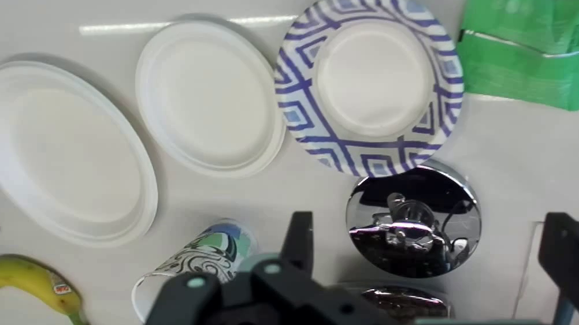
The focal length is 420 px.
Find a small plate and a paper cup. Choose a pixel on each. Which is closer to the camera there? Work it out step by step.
Small plate: pixel (368, 71), depth ≈ 35.8 cm
Paper cup: pixel (225, 244), depth ≈ 42.5 cm
Depths: 35.8 < 42.5
Answer: small plate
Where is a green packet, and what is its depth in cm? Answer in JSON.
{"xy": [533, 33], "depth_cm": 29.8}
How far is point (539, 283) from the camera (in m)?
0.413
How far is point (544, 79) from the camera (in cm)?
31.1
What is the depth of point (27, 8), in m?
0.411
